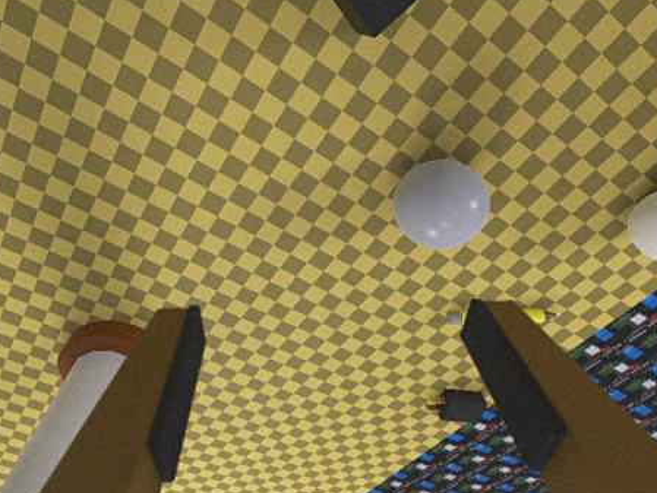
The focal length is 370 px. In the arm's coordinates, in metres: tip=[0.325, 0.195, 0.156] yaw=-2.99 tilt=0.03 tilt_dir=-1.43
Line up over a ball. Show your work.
Ball: at (441, 204)
Spot straight below the gripper: (303, 123)
Gap right in the image ≈ 0.076 m
Gap up in the image ≈ -0.033 m
Image right, in the arm's axes = (cos(yaw), sin(yaw)) = (cos(-2.99), sin(-2.99)) = (-0.989, -0.151)
Image up, in the arm's axes = (-sin(yaw), cos(yaw)) = (0.151, -0.989)
Move = gap right · image right + gap up · image up = 0.076 · (-0.989, -0.151) + (-0.033) · (0.151, -0.989) = (-0.080, 0.021) m
Target = tip + move = (0.325, 0.195) + (-0.080, 0.021) = (0.245, 0.216) m
Length of the move = √((-0.080)² + 0.021²) = 0.083 m
Lined up to begin with (within 0.02 m)? 0.083 ≥ 0.02, so no
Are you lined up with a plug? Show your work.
Plug: at (458, 405)
Spot straight below the gripper: (303, 123)
Gap right in the image ≈ 0.150 m
Gap up in the image ≈ -0.270 m
Image right, in the arm's axes = (cos(yaw), sin(yaw)) = (cos(-2.99), sin(-2.99)) = (-0.989, -0.151)
Image up, in the arm's axes = (-sin(yaw), cos(yaw)) = (0.151, -0.989)
Move = gap right · image right + gap up · image up = 0.150 · (-0.989, -0.151) + (-0.270) · (0.151, -0.989) = (-0.189, 0.244) m
Target = tip + move = (0.325, 0.195) + (-0.189, 0.244) = (0.136, 0.439) m
Length of the move = √((-0.189)² + 0.244²) = 0.309 m
Lined up (within 0.02 m)? 0.309 ≥ 0.02, so no
